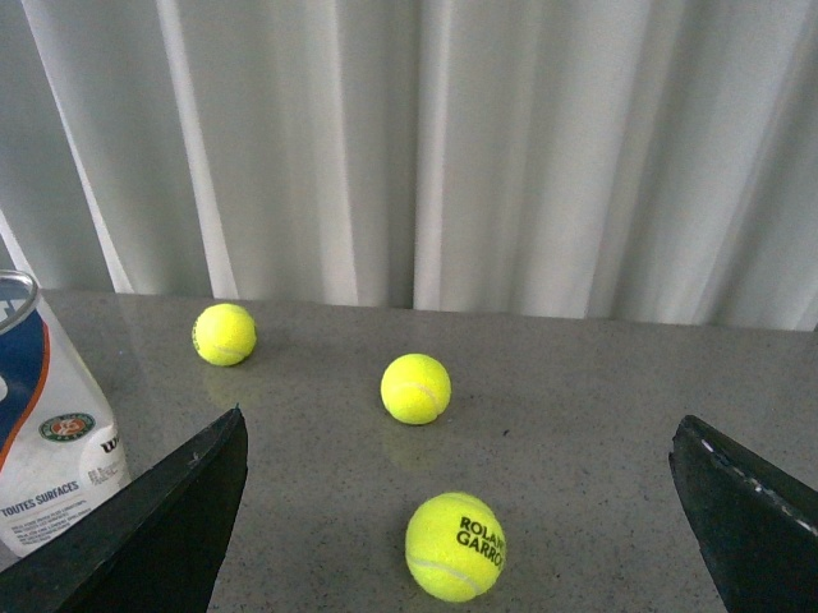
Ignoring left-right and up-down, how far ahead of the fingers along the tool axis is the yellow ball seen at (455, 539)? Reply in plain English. The approach depth from the fingertips to the yellow ball seen at (455, 539) is about 13.2 centimetres.
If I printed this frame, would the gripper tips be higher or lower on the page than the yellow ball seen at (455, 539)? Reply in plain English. In the frame, the gripper tips appear higher than the yellow ball seen at (455, 539).
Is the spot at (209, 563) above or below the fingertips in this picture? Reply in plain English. The spot at (209, 563) appears below the fingertips in the picture.
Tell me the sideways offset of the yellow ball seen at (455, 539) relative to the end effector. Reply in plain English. The off-center distance of the yellow ball seen at (455, 539) from the gripper centerline is 2.1 centimetres to the right.
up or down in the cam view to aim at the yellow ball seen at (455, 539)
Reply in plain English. Per the wrist feed, pointing the jaws at the yellow ball seen at (455, 539) needs a move down.
